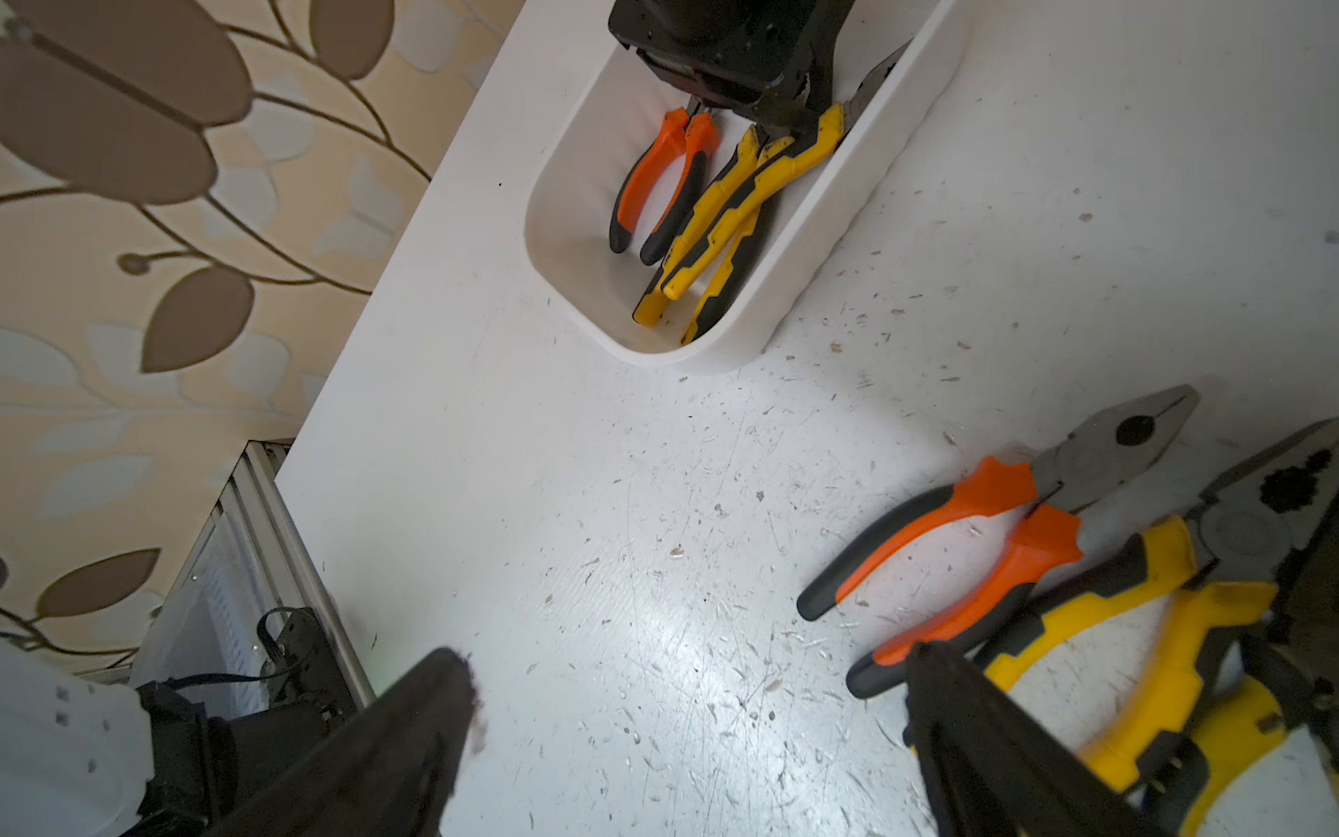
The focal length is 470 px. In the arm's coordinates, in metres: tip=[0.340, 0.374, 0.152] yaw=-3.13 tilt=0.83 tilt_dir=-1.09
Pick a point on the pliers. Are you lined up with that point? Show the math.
Pliers: pixel (1118, 443)
Going straight down, the gripper lands at: (810, 605)
Offset right in the image ≈ 0.115 m
Offset up in the image ≈ 0.060 m
Image right, in the arm's axes = (cos(yaw), sin(yaw)) = (cos(-3.13), sin(-3.13)) = (-1.000, -0.012)
Image up, in the arm's axes = (-sin(yaw), cos(yaw)) = (0.012, -1.000)
Move = offset right × image right + offset up × image up = 0.115 × (-1.000, -0.012) + 0.060 × (0.012, -1.000) = (-0.114, -0.061) m
Goal = tip + move = (0.340, 0.374) + (-0.114, -0.061) = (0.226, 0.313) m
Distance to move = √((-0.114)² + (-0.061)²) = 0.129 m
Lined up (within 0.02 m)? 0.129 ≥ 0.02, so no
